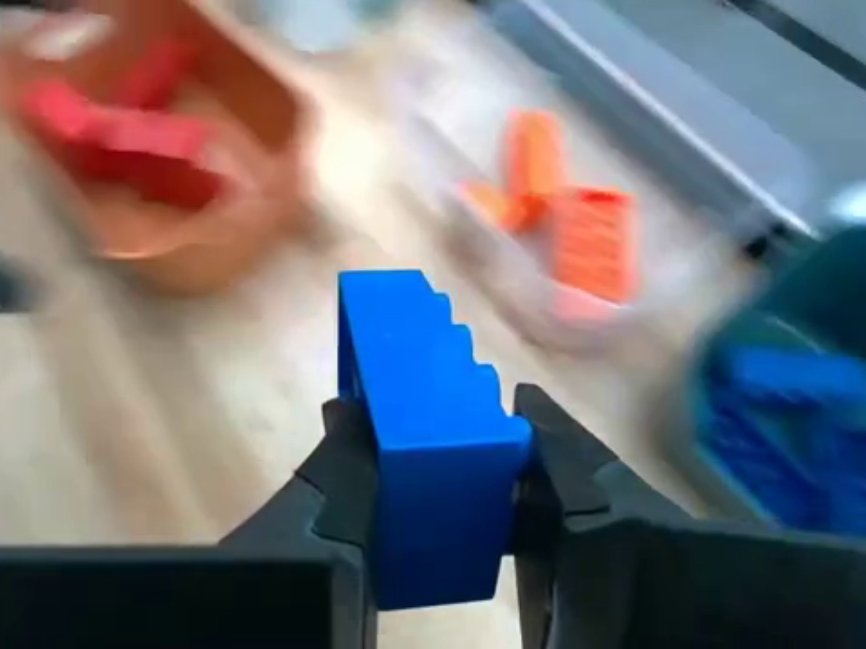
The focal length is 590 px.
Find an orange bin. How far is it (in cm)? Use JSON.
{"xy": [190, 251], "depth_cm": 31.7}
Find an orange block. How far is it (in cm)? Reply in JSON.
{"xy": [594, 237], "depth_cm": 32.7}
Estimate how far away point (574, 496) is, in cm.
6.8
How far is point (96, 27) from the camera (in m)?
0.401
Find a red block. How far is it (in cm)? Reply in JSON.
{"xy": [161, 71], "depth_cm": 41.8}
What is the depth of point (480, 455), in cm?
7.9
